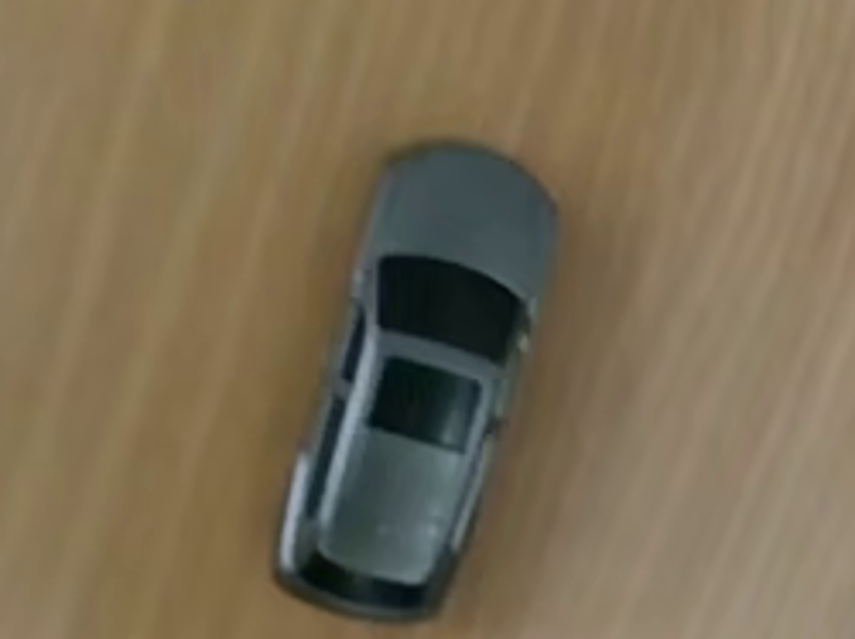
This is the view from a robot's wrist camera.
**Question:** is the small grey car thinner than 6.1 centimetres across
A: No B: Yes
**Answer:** B

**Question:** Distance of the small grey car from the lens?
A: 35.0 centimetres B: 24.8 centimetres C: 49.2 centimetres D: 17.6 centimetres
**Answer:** D

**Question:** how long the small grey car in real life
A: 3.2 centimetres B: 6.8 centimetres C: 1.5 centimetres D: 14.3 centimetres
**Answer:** B

